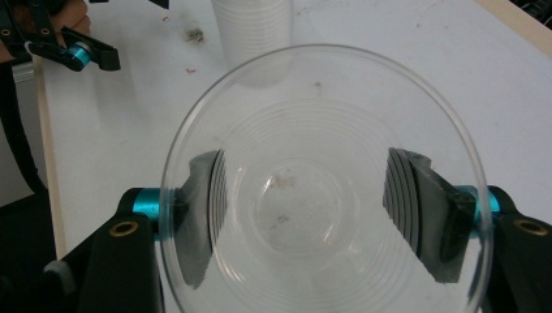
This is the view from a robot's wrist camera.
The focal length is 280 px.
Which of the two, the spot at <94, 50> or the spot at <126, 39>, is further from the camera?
spot at <126, 39>
